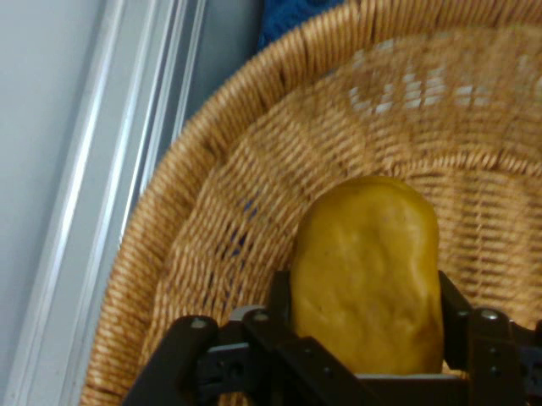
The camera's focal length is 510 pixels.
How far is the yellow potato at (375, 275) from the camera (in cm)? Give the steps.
Real span ≈ 4.4 cm
Edges: (290, 280), (439, 272)
Span in pixels = sqrt((439 - 290)^2 + (280 - 272)^2) = 149 px
Distance from the camera = focal length * real span / span in pixels = 510 * 4.4 / 149 = 15.1 cm
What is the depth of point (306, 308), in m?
0.15
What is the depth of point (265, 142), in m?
0.22
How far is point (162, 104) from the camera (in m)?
0.39
